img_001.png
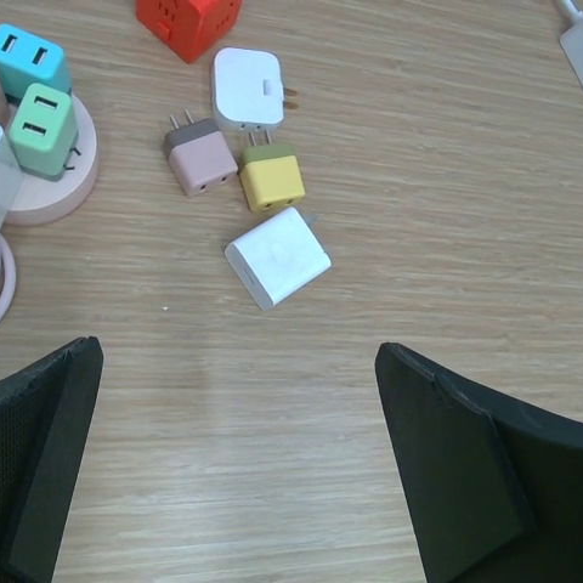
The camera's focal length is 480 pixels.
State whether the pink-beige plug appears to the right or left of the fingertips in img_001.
left
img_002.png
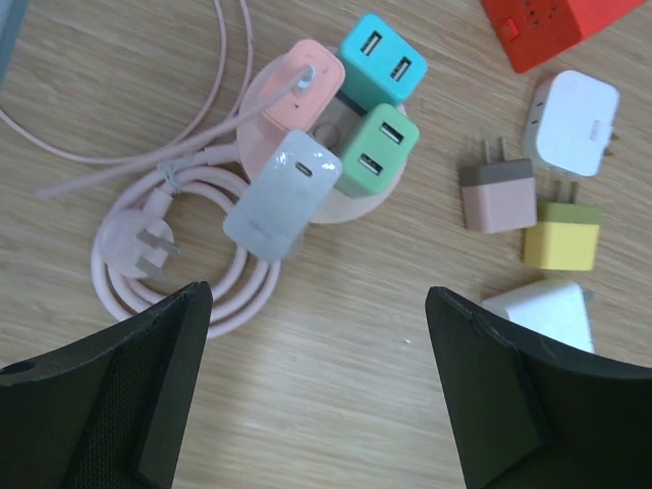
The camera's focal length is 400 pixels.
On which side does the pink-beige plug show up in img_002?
right
